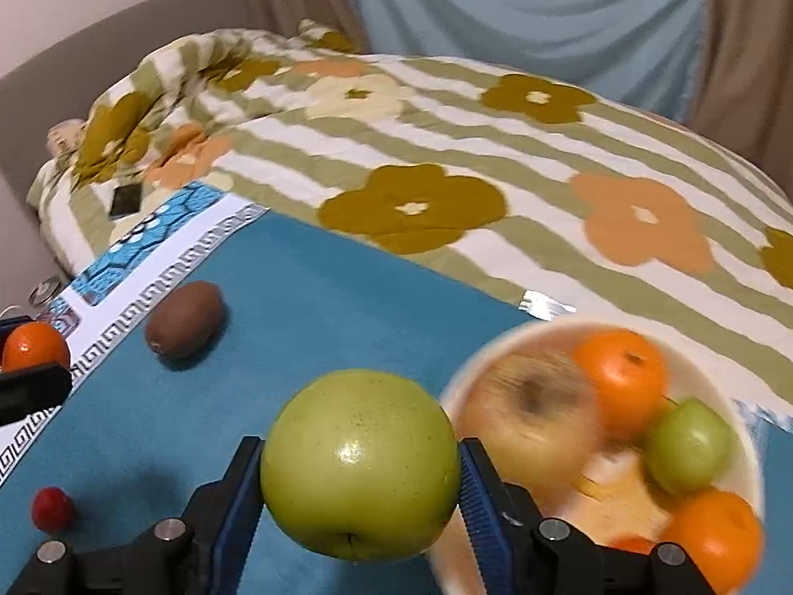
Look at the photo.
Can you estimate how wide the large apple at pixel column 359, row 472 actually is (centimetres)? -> 4.9 centimetres
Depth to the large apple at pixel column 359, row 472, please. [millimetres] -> 89 millimetres
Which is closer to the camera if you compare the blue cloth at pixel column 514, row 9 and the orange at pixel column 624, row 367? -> the orange
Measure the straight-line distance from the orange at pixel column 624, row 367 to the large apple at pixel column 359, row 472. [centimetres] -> 16.2 centimetres
